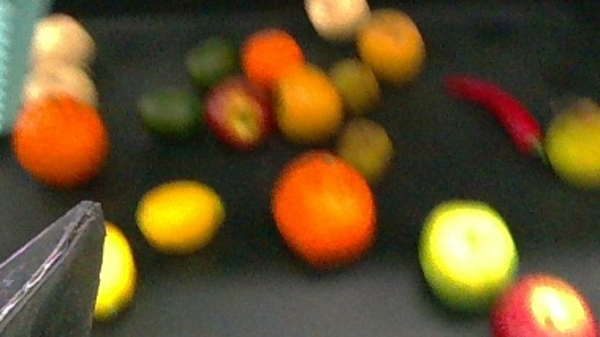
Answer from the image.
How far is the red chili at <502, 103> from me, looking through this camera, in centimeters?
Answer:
80.1 cm.
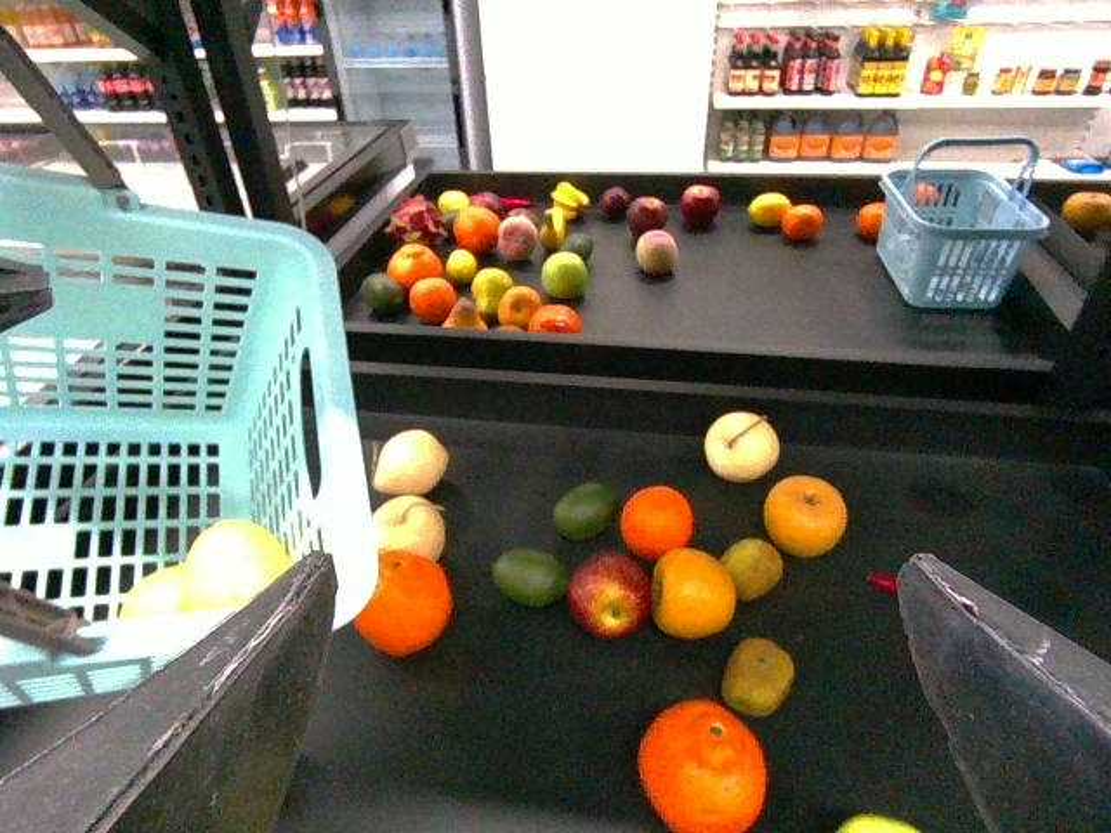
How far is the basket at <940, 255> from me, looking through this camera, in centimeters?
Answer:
122.3 cm.
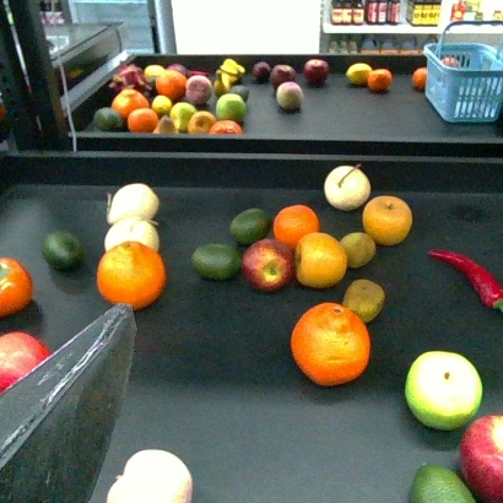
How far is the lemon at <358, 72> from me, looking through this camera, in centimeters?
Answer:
189.9 cm.
